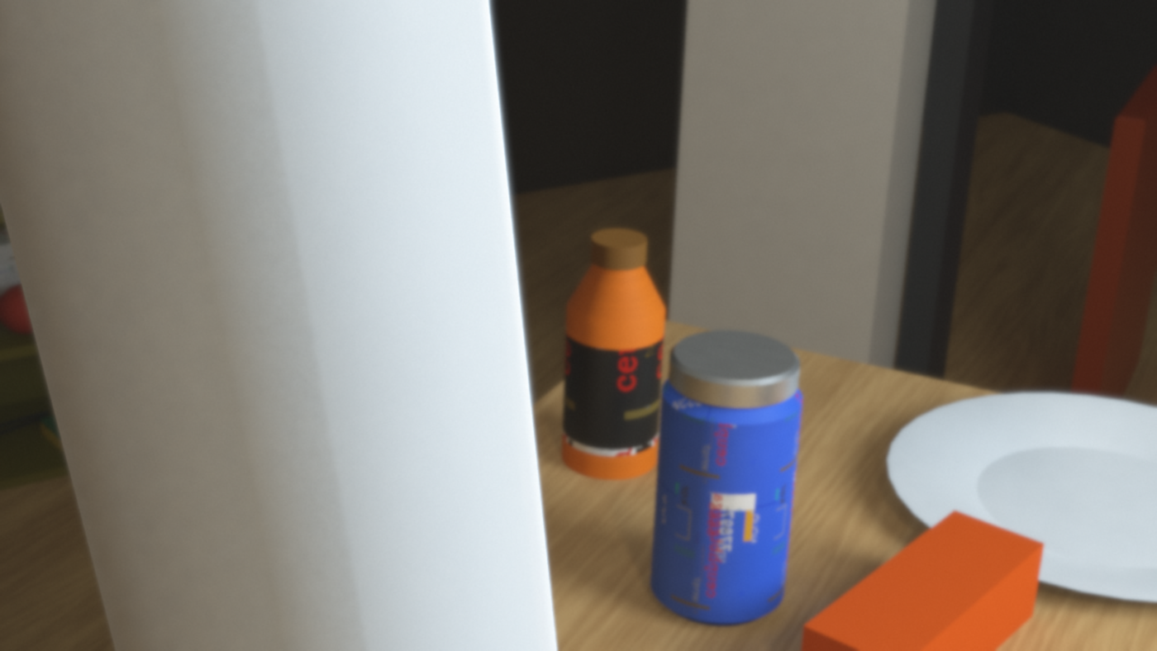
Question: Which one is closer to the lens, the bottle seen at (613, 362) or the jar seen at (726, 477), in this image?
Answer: The jar.

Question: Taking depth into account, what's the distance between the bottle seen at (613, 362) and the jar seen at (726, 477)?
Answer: About 15.7 cm.

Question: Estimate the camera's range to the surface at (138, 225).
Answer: Depth: 23.5 cm.

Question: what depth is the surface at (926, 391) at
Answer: The depth is 107.0 cm.

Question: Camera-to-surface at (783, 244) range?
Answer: The camera is 258.0 cm from the surface at (783, 244).

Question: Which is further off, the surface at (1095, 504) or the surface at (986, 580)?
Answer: Looks like the surface at (1095, 504).

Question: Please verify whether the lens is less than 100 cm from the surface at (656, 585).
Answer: yes

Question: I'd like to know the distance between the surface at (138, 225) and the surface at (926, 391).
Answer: I get 88.2 cm.

